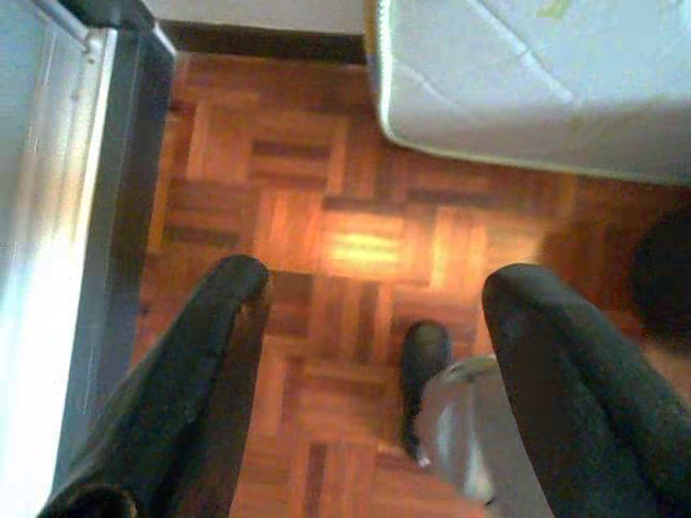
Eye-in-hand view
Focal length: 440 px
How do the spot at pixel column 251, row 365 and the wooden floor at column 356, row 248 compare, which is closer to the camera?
The spot at pixel column 251, row 365.

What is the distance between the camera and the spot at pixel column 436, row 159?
Approximately 25.5 inches.

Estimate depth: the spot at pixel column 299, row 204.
Approximately 26.1 inches.

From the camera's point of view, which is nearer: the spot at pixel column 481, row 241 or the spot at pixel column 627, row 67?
The spot at pixel column 627, row 67.

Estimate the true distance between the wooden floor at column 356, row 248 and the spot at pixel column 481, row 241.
Approximately 7.1 inches.

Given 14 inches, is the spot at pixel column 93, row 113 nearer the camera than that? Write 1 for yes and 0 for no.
0

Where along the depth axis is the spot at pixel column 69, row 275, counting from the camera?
Approximately 23.2 inches.

